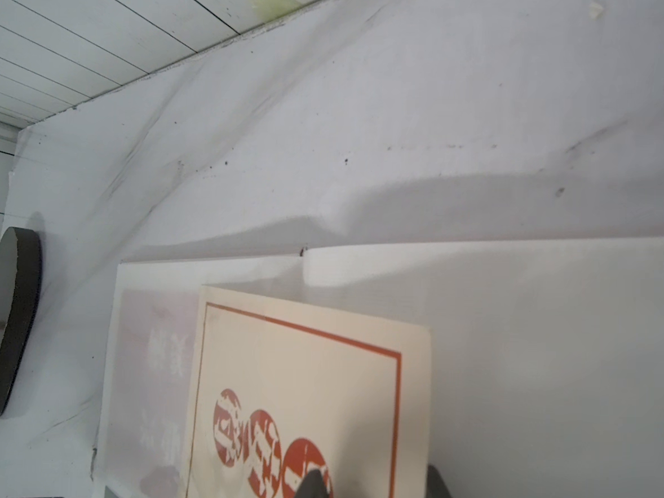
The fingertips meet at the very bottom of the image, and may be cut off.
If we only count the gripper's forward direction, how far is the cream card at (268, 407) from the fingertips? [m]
About 0.039 metres along the axis.

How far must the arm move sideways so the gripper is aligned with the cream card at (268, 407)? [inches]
1.4 inches to the left.

